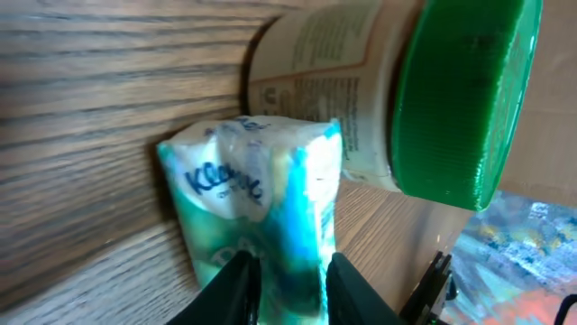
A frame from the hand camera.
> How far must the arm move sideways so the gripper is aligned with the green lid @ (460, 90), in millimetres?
right 40
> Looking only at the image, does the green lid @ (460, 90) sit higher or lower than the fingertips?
higher
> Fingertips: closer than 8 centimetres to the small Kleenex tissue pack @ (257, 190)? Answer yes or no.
yes
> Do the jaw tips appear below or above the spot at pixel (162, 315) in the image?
above
